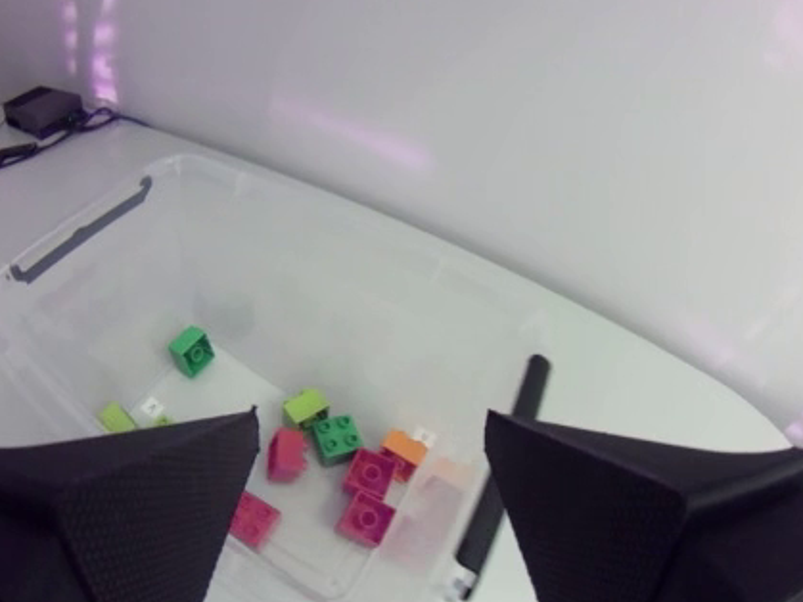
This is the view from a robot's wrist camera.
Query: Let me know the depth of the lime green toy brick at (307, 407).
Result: about 0.320 meters
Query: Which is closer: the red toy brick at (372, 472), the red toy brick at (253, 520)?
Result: the red toy brick at (253, 520)
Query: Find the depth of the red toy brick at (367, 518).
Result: about 0.281 meters
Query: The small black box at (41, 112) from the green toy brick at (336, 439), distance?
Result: about 0.854 meters
